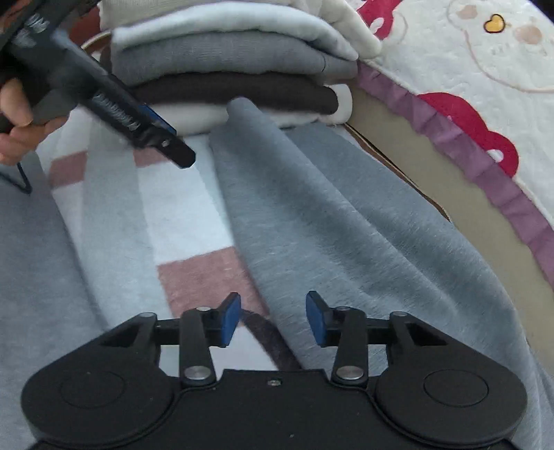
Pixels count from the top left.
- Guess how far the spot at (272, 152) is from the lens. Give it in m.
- 0.253 m or so.
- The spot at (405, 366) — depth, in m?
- Maybe 0.055 m.
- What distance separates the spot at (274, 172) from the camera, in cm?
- Maybe 24.9 cm.
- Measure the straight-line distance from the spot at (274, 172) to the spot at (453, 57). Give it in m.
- About 0.314 m, straight-line.
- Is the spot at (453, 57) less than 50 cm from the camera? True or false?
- true
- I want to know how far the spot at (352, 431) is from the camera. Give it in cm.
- Maybe 3.9 cm.
